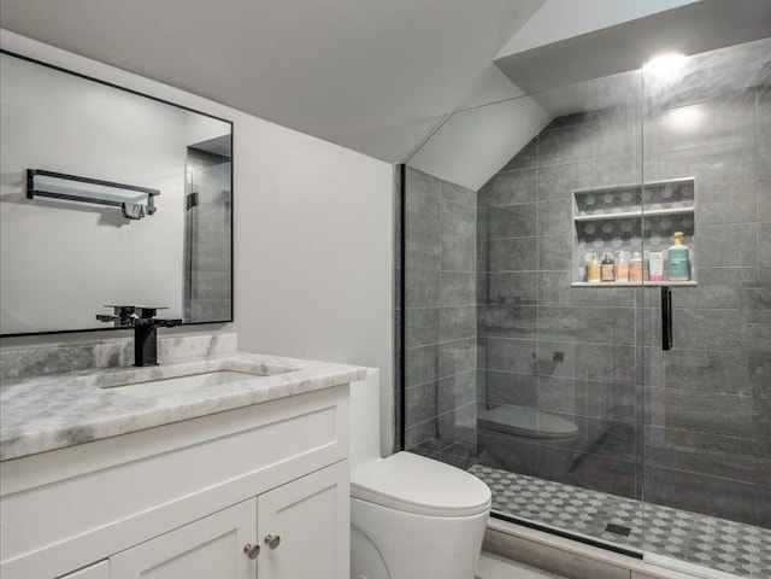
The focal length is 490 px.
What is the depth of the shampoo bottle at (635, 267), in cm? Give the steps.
Edges: (636, 251), (636, 283)
Physical span ≈ 16.4 cm
Span in the image = 283 − 251 = 32 px
Depth = focal length × physical span / span in the image = 490 × 16.4 / 32 = 251.1 cm
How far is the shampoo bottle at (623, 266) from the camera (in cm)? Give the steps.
Edges: (622, 250), (621, 282)
Physical span ≈ 17.0 cm
Span in the image = √((622 − 621)² + (282 − 250)²) = 32 px
Depth = focal length × physical span / span in the image = 490 × 17.0 / 32 = 260.3 cm
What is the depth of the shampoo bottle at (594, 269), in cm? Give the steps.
Edges: (593, 253), (594, 283)
Physical span ≈ 15.8 cm
Span in the image = √((594 − 593)² + (283 − 253)²) = 30 px
Depth = focal length × physical span / span in the image = 490 × 15.8 / 30 = 258.1 cm
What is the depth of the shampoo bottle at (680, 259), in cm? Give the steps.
Edges: (679, 231), (679, 281)
Physical span ≈ 24.7 cm
Span in the image = 281 − 231 = 50 px
Depth = focal length × physical span / span in the image = 490 × 24.7 / 50 = 242.1 cm
